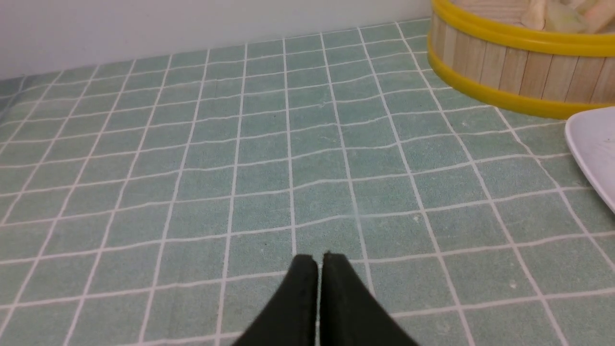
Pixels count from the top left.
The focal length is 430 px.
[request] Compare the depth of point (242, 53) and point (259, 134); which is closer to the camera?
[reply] point (259, 134)
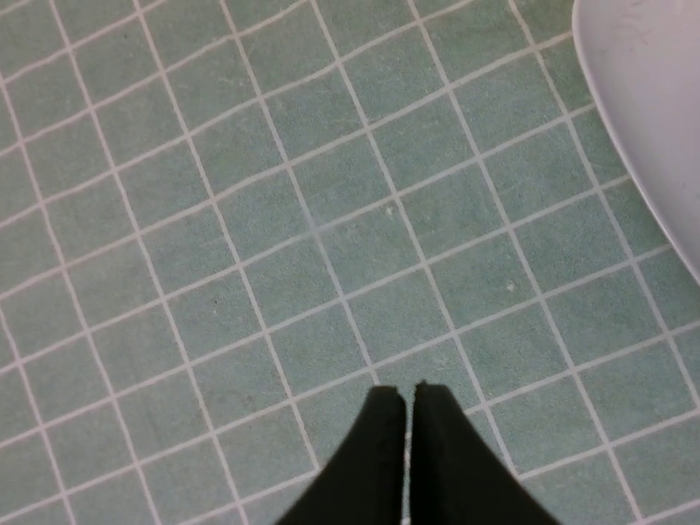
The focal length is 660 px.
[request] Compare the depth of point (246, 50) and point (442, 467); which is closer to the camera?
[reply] point (442, 467)
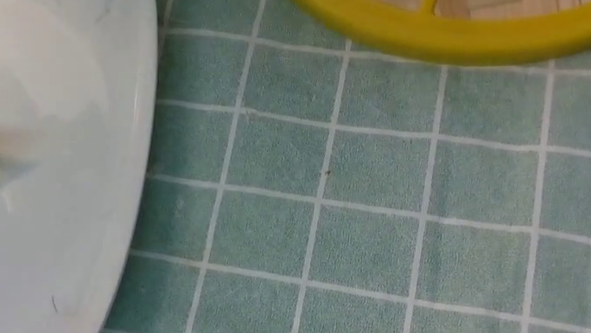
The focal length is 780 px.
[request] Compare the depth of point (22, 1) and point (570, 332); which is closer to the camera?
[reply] point (570, 332)
